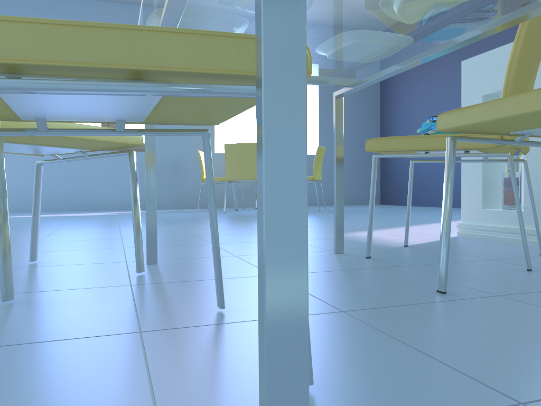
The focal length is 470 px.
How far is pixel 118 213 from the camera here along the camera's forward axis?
4.75 metres

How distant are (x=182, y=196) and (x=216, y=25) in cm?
503

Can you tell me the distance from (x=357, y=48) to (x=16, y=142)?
85 centimetres

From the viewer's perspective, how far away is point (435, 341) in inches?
26.4

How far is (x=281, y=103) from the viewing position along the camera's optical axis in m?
0.31

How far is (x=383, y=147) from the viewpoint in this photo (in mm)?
1443

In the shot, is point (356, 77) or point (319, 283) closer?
point (319, 283)

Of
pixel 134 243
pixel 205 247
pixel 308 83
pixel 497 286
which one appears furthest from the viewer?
pixel 205 247

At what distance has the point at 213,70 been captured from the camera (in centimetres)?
47

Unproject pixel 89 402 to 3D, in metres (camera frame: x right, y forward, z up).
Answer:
(-0.19, 0.49, -0.21)

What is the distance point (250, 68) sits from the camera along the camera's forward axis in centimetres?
48

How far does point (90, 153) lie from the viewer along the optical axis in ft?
18.3

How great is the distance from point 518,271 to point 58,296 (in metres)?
1.12

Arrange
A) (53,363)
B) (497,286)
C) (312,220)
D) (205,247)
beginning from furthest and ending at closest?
(312,220) > (205,247) > (497,286) > (53,363)

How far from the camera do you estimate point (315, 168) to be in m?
5.09

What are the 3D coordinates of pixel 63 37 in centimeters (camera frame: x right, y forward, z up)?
(-19, 42, 15)

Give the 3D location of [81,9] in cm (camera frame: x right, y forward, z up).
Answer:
(-223, 552, 228)

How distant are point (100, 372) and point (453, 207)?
17.6ft

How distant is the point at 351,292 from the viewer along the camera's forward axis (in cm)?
100

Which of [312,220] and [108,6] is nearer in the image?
[312,220]

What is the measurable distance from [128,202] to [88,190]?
481mm

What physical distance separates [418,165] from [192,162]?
2897 millimetres

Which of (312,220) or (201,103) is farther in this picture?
(312,220)
